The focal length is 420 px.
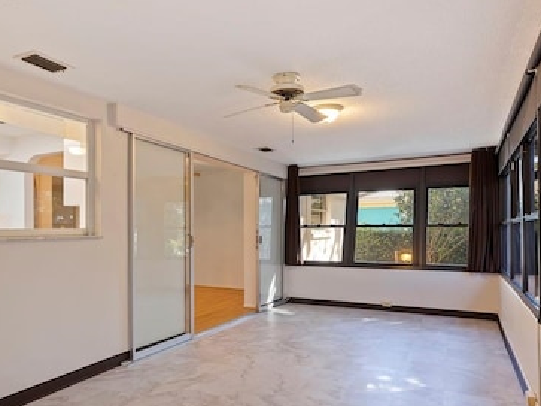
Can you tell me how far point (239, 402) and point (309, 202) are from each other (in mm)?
4808

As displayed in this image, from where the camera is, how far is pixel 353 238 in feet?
23.3

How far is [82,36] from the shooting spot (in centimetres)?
245

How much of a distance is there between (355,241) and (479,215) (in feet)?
5.89

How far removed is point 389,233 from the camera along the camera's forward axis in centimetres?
693

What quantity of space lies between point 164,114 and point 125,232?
1213 mm

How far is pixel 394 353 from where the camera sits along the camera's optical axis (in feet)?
14.4

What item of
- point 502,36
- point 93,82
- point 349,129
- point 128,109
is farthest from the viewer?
point 349,129

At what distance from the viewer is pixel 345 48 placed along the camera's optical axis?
2.75 m

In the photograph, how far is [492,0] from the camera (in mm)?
2278

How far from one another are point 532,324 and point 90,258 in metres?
3.39

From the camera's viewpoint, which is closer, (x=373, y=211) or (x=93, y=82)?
(x=93, y=82)

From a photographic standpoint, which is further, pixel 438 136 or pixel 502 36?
pixel 438 136

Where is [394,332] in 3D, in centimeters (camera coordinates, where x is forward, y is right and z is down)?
(529, 148, 158)

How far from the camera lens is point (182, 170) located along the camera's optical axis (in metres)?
4.73

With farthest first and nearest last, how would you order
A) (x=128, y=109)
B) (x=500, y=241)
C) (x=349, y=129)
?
(x=500, y=241)
(x=349, y=129)
(x=128, y=109)

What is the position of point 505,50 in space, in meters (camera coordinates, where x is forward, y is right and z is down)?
(2.86, 1.42, -0.92)

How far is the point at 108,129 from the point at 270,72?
1.61 meters

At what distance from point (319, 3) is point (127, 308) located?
302 centimetres

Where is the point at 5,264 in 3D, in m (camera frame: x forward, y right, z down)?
(2.78, -1.87, 0.43)

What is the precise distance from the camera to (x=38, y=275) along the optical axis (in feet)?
9.88

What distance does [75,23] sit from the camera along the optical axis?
7.51 feet
